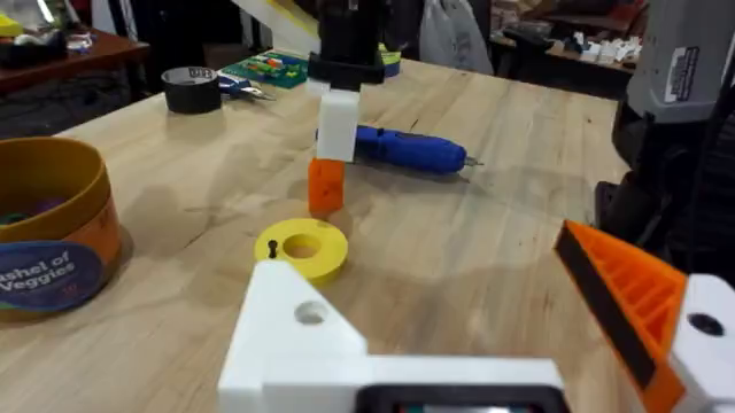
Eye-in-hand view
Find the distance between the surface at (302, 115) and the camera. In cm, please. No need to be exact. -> Close to 69 cm.
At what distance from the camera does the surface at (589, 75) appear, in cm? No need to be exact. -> Around 189 cm.
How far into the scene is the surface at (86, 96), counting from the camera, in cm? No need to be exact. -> Depth: 301 cm.
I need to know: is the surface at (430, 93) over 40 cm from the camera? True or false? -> true
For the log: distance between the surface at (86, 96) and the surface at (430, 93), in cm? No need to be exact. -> 312 cm or so.
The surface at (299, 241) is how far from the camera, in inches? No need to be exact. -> Approximately 17 in.
